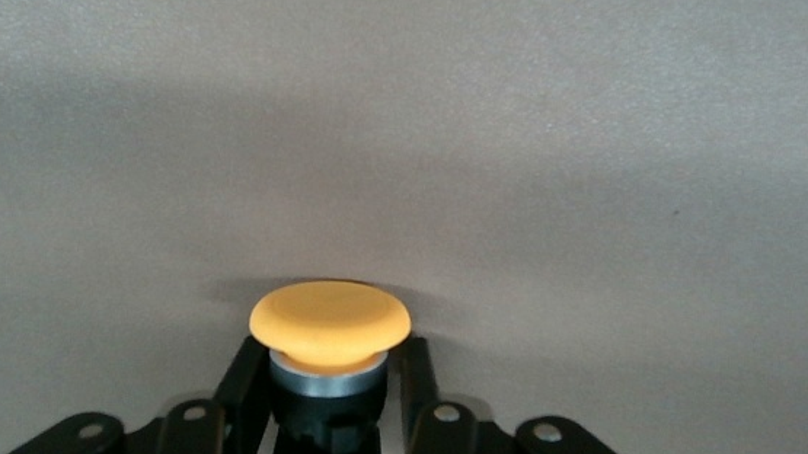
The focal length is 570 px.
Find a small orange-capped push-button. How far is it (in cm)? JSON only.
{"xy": [331, 326], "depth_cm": 12.8}
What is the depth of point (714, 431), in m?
0.160
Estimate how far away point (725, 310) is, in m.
0.155
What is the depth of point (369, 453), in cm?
13.3
